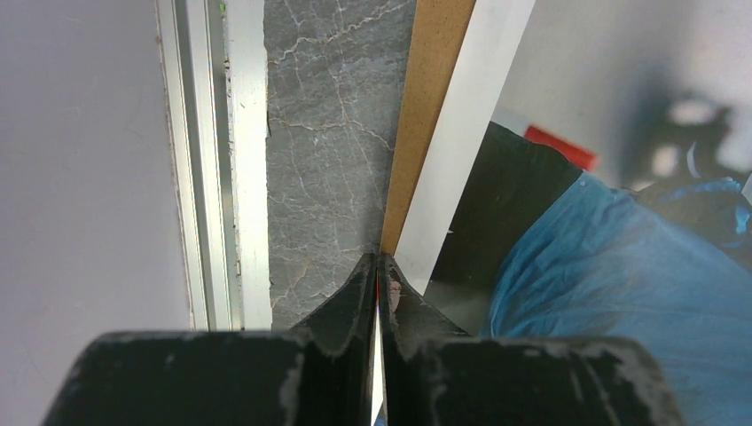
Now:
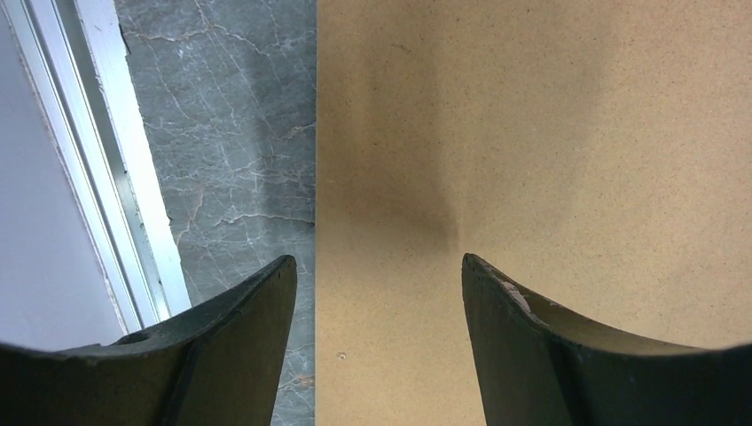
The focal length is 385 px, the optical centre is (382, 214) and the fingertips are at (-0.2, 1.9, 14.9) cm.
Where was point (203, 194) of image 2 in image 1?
[307, 267]
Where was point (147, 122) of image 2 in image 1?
[271, 195]
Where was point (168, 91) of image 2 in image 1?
[296, 172]
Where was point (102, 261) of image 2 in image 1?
[191, 296]
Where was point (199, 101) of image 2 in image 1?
[322, 184]
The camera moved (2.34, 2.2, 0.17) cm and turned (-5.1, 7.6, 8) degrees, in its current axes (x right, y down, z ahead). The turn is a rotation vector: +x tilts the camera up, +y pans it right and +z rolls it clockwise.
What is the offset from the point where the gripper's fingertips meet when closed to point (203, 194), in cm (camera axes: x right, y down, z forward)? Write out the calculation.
In image 1: (307, 267)
Lens distortion: small
Without the rotation = (307, 267) rotated by (5.1, -7.6, -8) degrees = (259, 247)
Parallax in x = 259 - 203 = 56 px
Pixels from centre = 259 - 382 = -123 px
Depth = (focal length * move right - pixels from centre * move ahead) / parallax = (385 * 2.34 - (-123) * 0.17) / 56 = (900.9 - (-20.91)) / 56 = 921.81 / 56 = 16.5 cm
Right of the camera = (x - centre x) * depth / focal length = (203 - 382) * 16.5 / 385 = -7.7 cm
Down from the camera = (y - centre y) * depth / focal length = (194 - 214) * 16.5 / 385 = -0.9 cm
Offset = (right, down, depth) - fingertips = (-7.7, -0.9, 16.5) - (-0.2, 1.9, 14.9) = (-7.5, -2.8, 1.6) cm
If I closed now, would that point be between the fingertips? no
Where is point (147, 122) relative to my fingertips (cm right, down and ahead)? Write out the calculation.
In image 1: (271, 195)
Lens distortion: small
Without the rotation = (271, 195) rotated by (5.1, -7.6, -8) degrees = (208, 179)
Parallax in x = 208 - 147 = 61 px
Pixels from centre = 208 - 382 = -174 px
Depth = (focal length * move right - pixels from centre * move ahead) / parallax = (385 * 2.34 - (-174) * 0.17) / 61 = (900.9 - (-29.58)) / 61 = 930.48 / 61 = 15.3 cm
Right of the camera = (x - centre x) * depth / focal length = (147 - 382) * 15.3 / 385 = -9.3 cm
Down from the camera = (y - centre y) * depth / focal length = (122 - 214) * 15.3 / 385 = -3.7 cm
Offset = (right, down, depth) - fingertips = (-9.3, -3.7, 15.3) - (-0.2, 1.9, 14.9) = (-9.1, -5.6, 0.4) cm
If I closed now, would that point be between the fingertips? no
